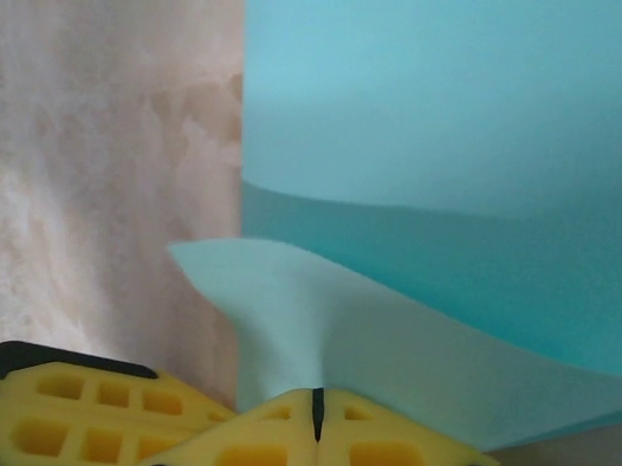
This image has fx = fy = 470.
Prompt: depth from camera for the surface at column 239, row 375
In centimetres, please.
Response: 12.2 cm.

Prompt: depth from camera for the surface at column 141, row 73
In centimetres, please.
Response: 13.4 cm.

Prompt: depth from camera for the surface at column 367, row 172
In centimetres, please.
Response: 8.6 cm.

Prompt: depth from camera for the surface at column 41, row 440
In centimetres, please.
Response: 9.5 cm.

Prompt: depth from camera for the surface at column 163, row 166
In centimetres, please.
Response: 13.4 cm.

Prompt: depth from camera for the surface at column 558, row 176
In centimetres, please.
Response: 6.4 cm.

